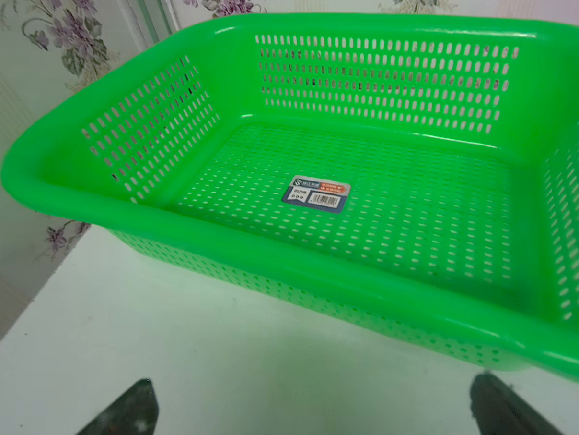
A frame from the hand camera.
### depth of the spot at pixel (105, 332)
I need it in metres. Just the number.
0.232

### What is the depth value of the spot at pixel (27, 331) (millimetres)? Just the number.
244

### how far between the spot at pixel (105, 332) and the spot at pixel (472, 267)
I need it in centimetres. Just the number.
25.3

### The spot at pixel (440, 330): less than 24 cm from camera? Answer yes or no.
Yes

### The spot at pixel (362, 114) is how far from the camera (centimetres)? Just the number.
32.3

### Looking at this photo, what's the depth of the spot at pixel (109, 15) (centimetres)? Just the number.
37.6

